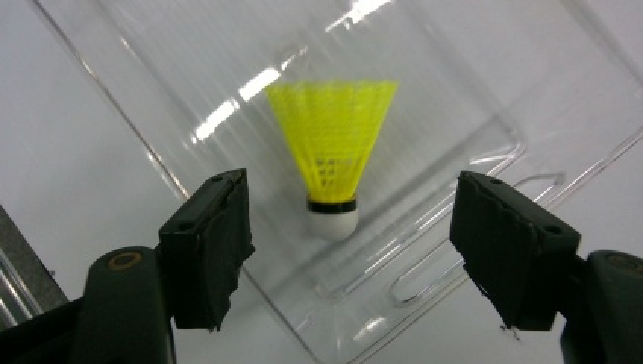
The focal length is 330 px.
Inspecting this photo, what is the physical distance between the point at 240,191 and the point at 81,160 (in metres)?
0.152

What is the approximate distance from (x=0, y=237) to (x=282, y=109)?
18.6cm

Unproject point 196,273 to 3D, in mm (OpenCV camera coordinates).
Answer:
(-27, 20, 72)

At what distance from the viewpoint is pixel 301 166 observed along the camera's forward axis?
15.7cm

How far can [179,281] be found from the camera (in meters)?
0.073

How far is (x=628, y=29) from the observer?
196mm

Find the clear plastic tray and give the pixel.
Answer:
(486, 114)

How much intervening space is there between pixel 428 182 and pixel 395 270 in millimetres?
55

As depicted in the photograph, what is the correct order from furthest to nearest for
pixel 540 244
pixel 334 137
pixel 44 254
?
pixel 44 254 > pixel 334 137 > pixel 540 244

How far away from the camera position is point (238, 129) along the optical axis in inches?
7.59

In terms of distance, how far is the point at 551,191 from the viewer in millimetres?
194

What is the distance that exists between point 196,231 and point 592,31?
24.8 cm

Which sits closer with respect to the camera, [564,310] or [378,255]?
[564,310]

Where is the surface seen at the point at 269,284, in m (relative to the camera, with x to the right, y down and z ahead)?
(-0.031, 0.060, 0.192)

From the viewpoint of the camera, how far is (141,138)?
0.193 meters

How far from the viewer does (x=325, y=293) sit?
0.192 meters

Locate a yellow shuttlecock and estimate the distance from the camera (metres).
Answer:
(334, 152), 0.152 metres

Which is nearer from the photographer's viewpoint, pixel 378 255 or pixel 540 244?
pixel 540 244

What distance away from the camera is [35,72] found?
7.55 inches
